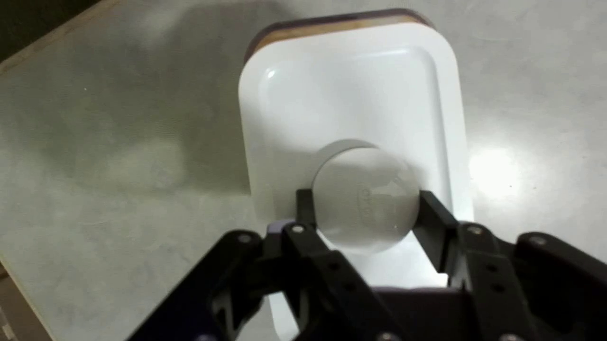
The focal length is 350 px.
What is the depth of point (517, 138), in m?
0.331
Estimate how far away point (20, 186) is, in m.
0.391
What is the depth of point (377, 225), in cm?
17.2
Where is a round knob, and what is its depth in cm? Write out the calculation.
Location: (365, 178)
Edge pixels: (361, 253), (368, 148)
Apparent size = sqrt((368 - 361)**2 + (253 - 148)**2) = 105 px
Physical size ~ 5.3 cm
Depth = focal length * physical size / apparent size = 350 * 5.3 / 105 = 17.7 cm
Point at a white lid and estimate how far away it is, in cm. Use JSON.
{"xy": [351, 104], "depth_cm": 17.6}
